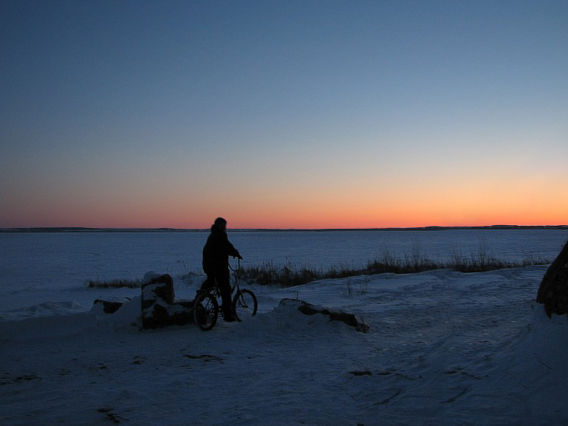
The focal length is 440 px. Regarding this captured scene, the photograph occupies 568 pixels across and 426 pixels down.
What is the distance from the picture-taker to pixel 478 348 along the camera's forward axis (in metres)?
5.83

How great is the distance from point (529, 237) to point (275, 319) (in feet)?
256

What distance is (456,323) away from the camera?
25.9 ft

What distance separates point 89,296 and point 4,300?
7.52 ft

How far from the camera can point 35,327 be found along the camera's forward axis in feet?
26.7

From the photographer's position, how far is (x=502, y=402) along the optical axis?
408 cm

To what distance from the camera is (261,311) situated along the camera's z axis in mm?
10044

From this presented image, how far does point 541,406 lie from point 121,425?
3637 millimetres

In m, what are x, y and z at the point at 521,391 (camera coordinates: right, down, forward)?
(2.27, 1.71, 4.24)

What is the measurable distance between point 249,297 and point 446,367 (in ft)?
15.5

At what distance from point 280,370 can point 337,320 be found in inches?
97.0

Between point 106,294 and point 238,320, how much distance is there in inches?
295

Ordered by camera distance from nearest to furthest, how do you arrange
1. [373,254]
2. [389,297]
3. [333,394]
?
[333,394] → [389,297] → [373,254]

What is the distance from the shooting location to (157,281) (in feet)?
27.0

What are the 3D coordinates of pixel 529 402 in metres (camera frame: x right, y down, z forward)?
(2.21, 1.71, 4.01)

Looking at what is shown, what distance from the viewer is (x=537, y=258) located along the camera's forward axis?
84.4 feet

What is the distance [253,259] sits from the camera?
29272 mm

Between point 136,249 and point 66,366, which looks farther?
point 136,249

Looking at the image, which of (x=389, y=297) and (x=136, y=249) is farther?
(x=136, y=249)

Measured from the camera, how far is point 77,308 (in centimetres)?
1061

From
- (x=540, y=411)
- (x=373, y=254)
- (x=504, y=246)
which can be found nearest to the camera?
(x=540, y=411)

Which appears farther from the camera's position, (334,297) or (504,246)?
(504,246)

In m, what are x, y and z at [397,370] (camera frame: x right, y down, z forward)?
(1.32, 1.85, 5.20)
